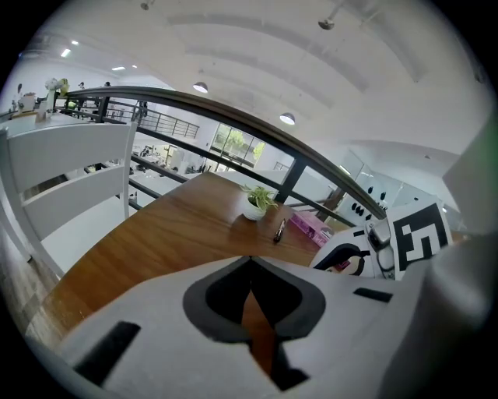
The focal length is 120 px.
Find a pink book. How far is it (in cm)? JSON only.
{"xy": [308, 224], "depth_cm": 36.1}
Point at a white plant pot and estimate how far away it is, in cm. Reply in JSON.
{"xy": [251, 212], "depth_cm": 27.0}
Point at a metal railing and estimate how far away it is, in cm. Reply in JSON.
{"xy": [305, 157], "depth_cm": 49.8}
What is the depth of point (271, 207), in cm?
42.3
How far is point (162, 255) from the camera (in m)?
0.120
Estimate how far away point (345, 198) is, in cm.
330.1
